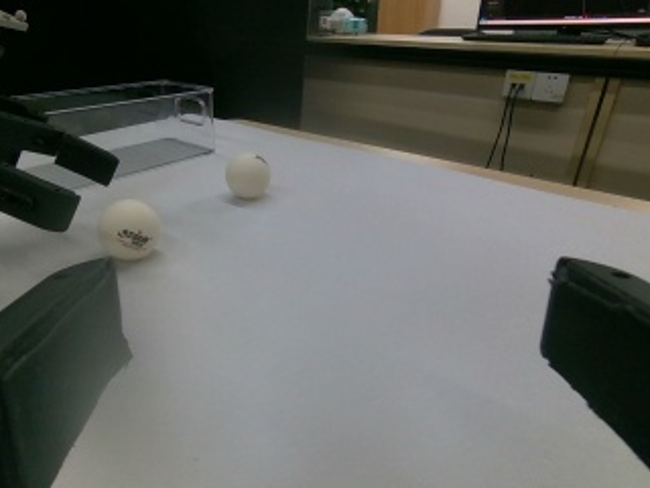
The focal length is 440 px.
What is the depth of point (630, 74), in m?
1.175
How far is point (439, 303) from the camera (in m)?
0.255
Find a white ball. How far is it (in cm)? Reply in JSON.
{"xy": [128, 224], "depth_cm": 27.7}
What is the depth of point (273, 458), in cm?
16.6
